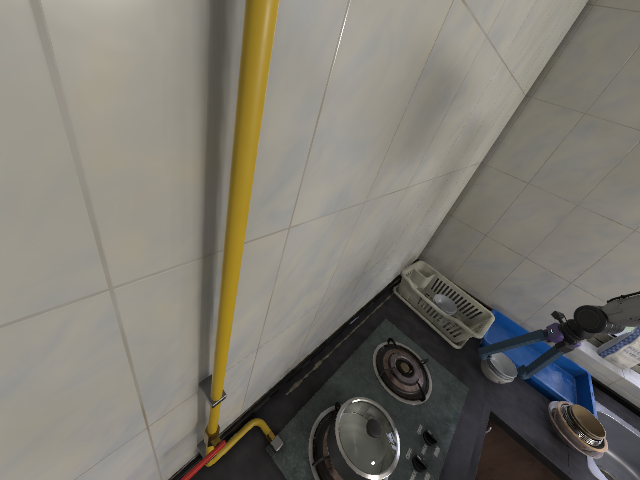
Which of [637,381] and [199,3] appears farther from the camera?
[637,381]

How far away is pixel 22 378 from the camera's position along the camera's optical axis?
0.203m

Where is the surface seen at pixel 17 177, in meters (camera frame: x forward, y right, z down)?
(0.138, -0.162, -0.033)

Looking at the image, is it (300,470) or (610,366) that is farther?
(610,366)

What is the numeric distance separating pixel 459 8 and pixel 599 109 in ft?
3.744

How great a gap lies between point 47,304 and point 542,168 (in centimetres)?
160.6

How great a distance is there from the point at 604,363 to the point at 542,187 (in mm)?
902

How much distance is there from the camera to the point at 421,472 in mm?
764

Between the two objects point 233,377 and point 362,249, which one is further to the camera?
point 362,249

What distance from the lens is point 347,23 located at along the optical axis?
235 millimetres

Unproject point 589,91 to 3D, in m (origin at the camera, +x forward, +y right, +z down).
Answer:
(1.019, 1.068, -0.588)

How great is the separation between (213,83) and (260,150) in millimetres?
71

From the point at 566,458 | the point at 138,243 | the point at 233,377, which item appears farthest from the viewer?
the point at 566,458

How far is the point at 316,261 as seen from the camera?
1.634ft

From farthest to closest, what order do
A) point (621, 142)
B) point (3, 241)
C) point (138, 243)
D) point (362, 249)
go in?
point (621, 142) → point (362, 249) → point (138, 243) → point (3, 241)

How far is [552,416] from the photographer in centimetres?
100.9

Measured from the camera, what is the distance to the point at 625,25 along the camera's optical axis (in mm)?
922

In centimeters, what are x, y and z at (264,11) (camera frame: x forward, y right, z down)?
(13.9, -3.0, -12.4)

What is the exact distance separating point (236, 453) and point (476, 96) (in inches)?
43.77

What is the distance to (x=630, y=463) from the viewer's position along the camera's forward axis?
1132mm

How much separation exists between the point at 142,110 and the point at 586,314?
115.9cm

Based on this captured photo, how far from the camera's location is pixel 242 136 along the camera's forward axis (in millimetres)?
177

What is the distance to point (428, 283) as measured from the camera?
1.455m
